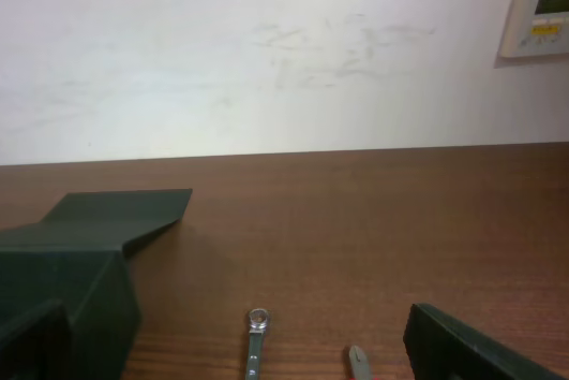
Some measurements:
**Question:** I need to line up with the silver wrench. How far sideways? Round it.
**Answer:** With respect to the gripper tips, the lateral displacement of the silver wrench is 2 centimetres right.

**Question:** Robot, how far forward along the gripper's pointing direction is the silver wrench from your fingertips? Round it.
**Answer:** Along the gripper's pointing direction, the silver wrench lies ahead of the fingertips by 18 centimetres.

